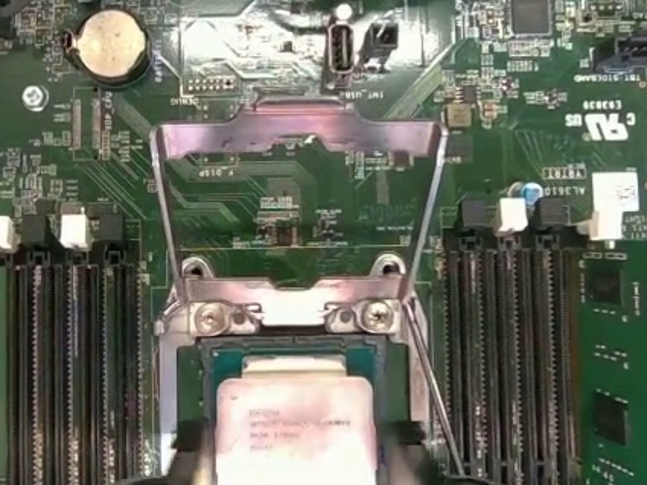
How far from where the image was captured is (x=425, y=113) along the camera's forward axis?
7.00 inches

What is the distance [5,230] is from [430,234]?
4.56 inches

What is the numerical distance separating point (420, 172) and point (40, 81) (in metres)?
0.114

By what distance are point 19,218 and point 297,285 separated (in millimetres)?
83

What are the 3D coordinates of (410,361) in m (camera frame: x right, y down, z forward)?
(0.024, 0.033, 0.174)

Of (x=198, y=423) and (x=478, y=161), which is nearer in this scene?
(x=198, y=423)

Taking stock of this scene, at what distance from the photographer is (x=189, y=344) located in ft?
0.551

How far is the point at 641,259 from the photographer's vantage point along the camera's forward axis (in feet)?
0.495

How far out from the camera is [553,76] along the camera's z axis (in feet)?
0.593

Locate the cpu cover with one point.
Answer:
(239, 134)

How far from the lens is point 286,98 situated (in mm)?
173

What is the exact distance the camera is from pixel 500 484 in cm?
17.7

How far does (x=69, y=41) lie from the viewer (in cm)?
16.2

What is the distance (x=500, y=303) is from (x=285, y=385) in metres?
0.064

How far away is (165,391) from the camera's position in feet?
0.551

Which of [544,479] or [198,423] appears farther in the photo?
[544,479]

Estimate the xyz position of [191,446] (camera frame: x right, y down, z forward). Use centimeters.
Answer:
(-3.0, 4.6, 13.6)
